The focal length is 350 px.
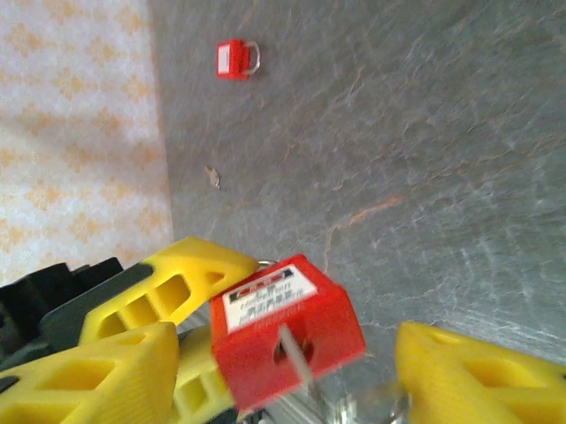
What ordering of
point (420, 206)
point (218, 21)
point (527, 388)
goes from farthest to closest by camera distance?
point (218, 21)
point (420, 206)
point (527, 388)

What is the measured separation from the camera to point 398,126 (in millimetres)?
226

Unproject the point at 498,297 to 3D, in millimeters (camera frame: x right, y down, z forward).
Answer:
(114, 47, 184)

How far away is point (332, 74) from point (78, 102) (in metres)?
0.614

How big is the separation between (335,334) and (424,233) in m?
0.150

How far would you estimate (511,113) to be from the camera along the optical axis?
16.9cm

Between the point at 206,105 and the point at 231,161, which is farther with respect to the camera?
the point at 206,105

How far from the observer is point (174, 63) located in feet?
1.959

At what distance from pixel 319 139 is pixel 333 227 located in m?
0.076

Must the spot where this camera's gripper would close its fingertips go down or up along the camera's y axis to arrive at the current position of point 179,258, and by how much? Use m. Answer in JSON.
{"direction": "up", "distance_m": 0.018}

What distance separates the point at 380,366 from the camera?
0.859 ft

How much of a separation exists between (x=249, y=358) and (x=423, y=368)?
0.134 feet

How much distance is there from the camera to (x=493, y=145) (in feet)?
0.584

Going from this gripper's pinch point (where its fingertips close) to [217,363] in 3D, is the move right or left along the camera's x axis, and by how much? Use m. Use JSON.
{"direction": "left", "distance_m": 0.018}

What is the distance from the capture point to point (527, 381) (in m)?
0.065

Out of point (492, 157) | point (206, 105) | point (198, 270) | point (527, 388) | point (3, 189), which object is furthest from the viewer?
point (3, 189)

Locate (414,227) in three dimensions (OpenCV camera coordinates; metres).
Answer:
(0.083, 0.012, 0.224)

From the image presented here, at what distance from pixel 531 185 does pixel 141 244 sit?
2.410 ft

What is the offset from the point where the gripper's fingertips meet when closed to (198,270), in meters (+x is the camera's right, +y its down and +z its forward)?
(-0.031, -0.014, 0.025)

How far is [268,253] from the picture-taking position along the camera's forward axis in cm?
38.8

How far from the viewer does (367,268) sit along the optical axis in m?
0.263

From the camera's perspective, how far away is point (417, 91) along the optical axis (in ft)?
0.694

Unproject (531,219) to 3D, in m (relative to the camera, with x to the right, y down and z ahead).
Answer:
(0.120, 0.005, 0.167)

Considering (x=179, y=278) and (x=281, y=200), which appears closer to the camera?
(x=179, y=278)

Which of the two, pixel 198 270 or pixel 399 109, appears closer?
pixel 198 270

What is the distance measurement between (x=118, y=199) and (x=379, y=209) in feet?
2.084

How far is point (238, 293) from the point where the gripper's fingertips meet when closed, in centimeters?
2.6
